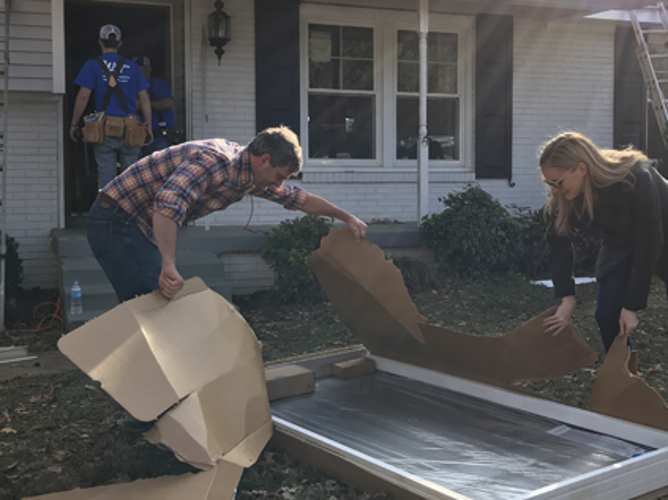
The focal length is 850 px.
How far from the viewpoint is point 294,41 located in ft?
30.7

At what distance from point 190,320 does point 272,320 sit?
370 centimetres

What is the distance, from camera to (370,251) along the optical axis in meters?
5.13

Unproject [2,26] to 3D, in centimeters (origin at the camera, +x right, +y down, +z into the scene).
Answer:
(-312, -212, 830)

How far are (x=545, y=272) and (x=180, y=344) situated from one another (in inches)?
236

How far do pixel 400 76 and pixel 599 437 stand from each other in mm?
6842

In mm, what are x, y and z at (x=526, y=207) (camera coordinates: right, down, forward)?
(2387, -528, 10391)

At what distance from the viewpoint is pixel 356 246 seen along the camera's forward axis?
5146mm

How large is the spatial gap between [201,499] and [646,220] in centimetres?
222

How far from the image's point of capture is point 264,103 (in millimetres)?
9322

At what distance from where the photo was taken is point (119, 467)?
415 cm

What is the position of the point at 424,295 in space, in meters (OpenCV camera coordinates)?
(0.88, 0.45, 8.26)

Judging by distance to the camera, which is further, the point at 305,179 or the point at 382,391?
the point at 305,179

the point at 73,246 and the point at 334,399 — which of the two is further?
the point at 73,246

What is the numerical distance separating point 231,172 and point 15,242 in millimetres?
5189

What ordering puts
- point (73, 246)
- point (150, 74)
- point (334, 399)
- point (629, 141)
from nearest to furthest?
point (334, 399)
point (73, 246)
point (150, 74)
point (629, 141)

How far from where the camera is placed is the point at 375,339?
17.9 ft

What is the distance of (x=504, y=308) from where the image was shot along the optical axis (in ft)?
25.1

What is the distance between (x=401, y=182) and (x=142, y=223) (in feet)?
19.4

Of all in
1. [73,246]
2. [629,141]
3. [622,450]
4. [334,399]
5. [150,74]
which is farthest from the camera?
[629,141]

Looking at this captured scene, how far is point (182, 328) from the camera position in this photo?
12.5 ft

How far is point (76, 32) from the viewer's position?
9.60m
